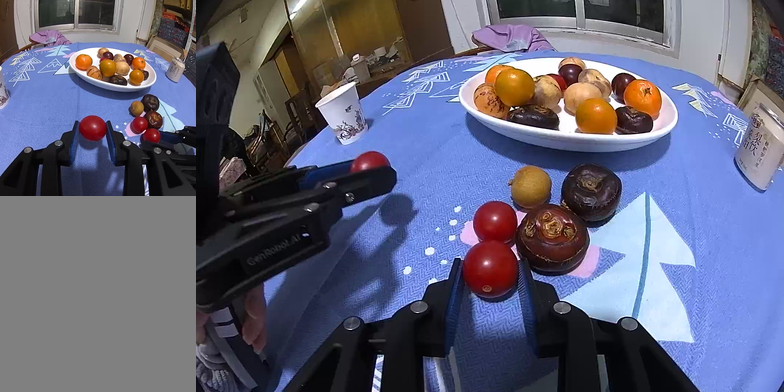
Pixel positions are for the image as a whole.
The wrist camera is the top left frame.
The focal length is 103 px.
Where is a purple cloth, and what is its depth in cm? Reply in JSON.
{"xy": [50, 37], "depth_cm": 81.8}
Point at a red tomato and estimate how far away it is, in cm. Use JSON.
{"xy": [93, 129], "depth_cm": 10.4}
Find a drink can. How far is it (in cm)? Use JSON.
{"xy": [175, 69], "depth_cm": 27.8}
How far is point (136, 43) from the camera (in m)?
1.315
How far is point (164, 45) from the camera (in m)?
0.983
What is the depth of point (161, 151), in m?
0.061
